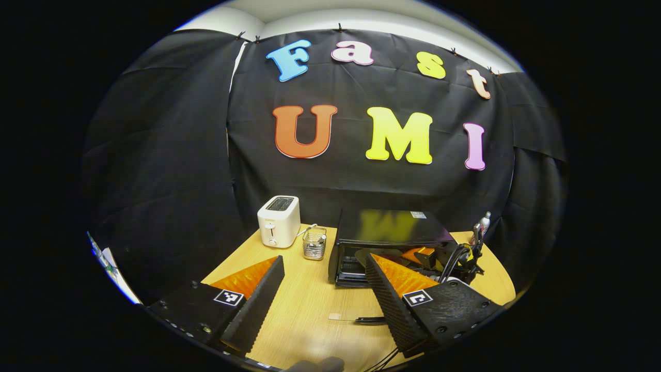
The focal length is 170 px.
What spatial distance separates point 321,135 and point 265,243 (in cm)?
55.6

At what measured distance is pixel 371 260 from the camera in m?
0.131

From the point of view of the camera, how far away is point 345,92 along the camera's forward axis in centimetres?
63.0

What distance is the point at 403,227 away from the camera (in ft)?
1.277

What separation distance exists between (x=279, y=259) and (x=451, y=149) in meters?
0.870

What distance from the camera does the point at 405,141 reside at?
2.202ft

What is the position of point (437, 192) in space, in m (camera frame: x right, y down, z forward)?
(0.530, 0.018, 0.688)

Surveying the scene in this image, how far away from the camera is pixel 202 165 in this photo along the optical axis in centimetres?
55.5

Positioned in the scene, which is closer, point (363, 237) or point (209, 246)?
point (363, 237)

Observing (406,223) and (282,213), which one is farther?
(282,213)

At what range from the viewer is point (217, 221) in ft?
2.135

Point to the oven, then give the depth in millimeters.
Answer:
(388, 227), 393 millimeters

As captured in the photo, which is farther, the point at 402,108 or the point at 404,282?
the point at 402,108

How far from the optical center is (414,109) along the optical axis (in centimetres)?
62.0

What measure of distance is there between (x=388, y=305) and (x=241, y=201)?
2.825ft

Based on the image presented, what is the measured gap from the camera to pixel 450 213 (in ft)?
2.307

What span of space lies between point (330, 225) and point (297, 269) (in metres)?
0.379

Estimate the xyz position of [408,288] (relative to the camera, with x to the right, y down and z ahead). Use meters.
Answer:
(0.051, 0.072, 0.080)

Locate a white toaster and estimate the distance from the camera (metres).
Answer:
(279, 221), 0.490 metres

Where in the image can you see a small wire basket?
[314,244]
